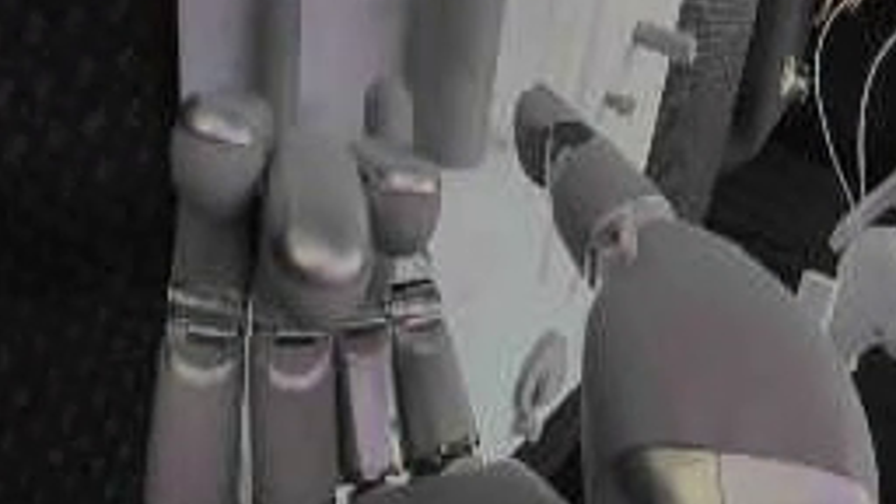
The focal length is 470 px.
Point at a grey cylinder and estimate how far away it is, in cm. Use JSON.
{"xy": [453, 12], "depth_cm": 17.1}
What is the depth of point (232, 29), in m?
0.127
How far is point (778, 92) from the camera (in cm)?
133.9
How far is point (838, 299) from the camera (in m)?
0.307
